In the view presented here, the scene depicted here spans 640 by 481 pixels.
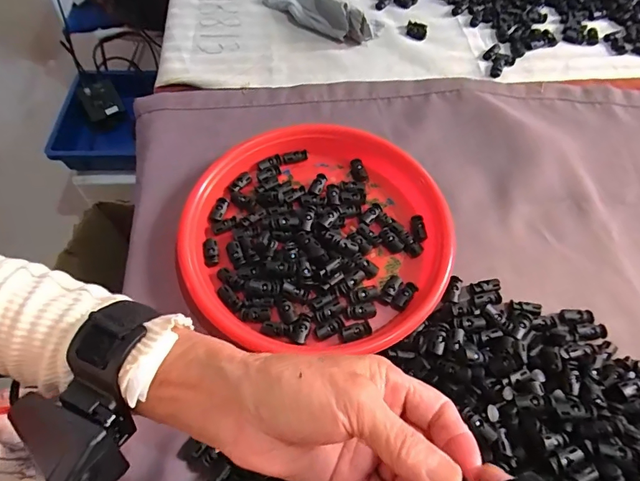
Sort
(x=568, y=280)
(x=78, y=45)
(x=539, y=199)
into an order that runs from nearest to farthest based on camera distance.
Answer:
(x=568, y=280)
(x=539, y=199)
(x=78, y=45)

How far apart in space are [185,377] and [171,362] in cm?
1.2

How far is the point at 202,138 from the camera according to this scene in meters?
0.494

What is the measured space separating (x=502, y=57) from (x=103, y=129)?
0.798 m

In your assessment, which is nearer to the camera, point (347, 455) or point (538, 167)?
point (347, 455)

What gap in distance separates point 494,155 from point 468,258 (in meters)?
0.133

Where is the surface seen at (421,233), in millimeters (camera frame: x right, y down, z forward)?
(103, -7, 425)

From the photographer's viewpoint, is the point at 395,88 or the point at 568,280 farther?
the point at 395,88

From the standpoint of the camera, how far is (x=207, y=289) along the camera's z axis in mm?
393

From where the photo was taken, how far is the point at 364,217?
1.414 ft

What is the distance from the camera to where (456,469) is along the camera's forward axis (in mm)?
181

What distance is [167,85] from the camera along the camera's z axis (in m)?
0.538

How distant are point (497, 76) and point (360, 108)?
0.630ft

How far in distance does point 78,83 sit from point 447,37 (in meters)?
0.751

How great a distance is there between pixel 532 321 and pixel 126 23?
1.041m

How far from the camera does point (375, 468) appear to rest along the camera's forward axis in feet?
0.735

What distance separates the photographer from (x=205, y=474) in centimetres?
32.4

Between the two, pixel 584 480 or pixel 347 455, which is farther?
pixel 584 480

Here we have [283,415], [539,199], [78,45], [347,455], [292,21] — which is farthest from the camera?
[78,45]

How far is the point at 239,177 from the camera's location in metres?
0.456

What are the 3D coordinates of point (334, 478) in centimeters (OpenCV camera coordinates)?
(0.7, 12.5, 22.0)

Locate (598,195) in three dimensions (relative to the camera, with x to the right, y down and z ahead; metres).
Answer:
(0.302, -0.048, 0.454)

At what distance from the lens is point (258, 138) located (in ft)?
1.498
